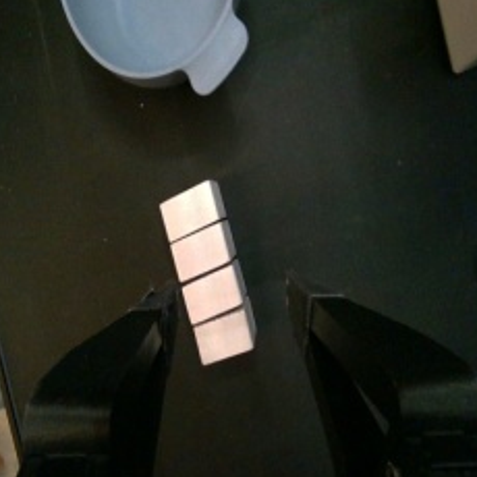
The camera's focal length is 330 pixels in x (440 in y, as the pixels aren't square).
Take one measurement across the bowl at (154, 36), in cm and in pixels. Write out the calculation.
Real size ≈ 11.4 cm
Opposite edges: (79, 42), (247, 42)
Size in the image = 247 - 79 = 168 px
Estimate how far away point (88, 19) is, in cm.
23.2
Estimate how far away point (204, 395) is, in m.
0.263
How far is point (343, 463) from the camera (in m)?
0.101
